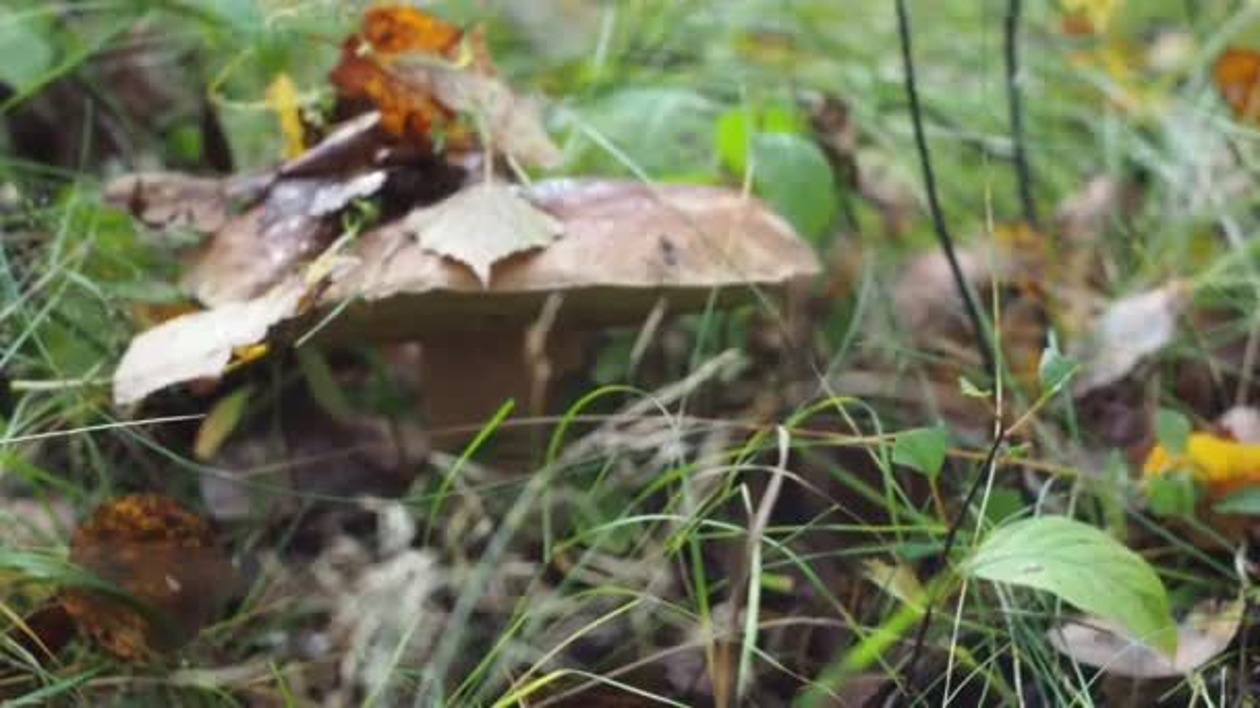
**How distant is point (199, 564) from the brown mushroom cap located at (579, 263)?**
4.3 in

**Estimate how far from the lens the green leaf located at (1080, 574) is.**
13.1 in

**What's the depth to point (295, 301)?**
15.7 in

**In the actual world, point (295, 301) is how far from the green leaf located at (1080, 574)?**
7.1 in

**What's the 3D distance point (1182, 493) to point (378, 75)?**
8.7 in

**Point (199, 564): less than 10 in from camera?**
nope

**Range to point (378, 75)?**
17.7 in

**Report the depth value at the brown mushroom cap located at (579, 263).**
16.1 in

